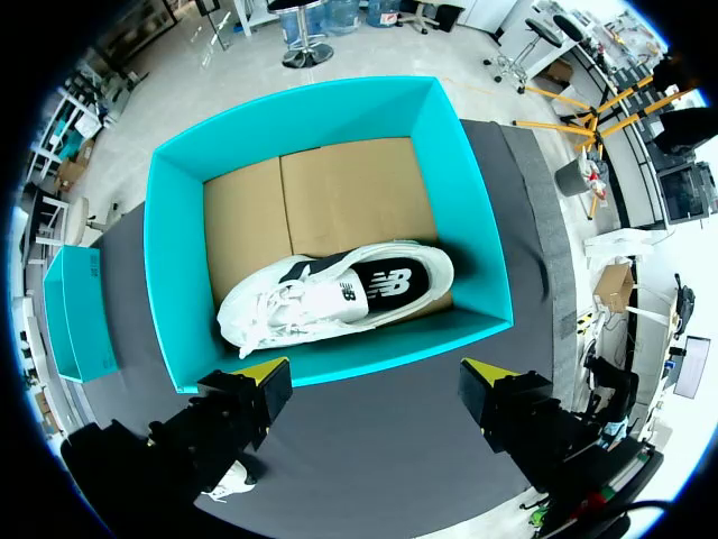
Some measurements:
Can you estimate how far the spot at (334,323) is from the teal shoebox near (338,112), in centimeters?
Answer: roughly 25.4 centimeters
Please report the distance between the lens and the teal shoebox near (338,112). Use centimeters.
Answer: It's 24.3 centimeters away.
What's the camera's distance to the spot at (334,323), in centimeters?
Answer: Close to 23.1 centimeters.
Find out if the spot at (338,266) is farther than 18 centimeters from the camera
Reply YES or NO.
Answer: YES
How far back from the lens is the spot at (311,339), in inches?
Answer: I'd say 9.1 inches.
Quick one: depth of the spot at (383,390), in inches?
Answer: The depth is 12.9 inches.
